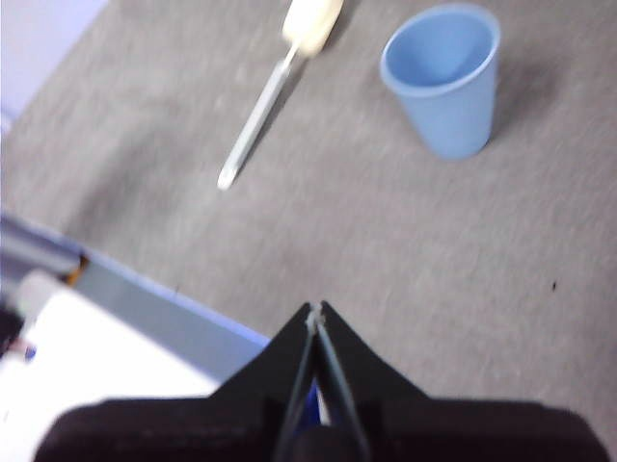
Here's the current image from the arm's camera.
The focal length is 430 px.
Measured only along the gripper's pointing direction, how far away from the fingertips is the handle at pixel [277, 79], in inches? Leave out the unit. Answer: 17.0
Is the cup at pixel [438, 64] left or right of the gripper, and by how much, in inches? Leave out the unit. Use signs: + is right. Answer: 4.0
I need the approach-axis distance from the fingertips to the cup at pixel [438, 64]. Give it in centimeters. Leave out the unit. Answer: 27.1
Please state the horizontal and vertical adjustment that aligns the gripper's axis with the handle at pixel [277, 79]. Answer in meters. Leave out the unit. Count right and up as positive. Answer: (-0.045, 0.052)
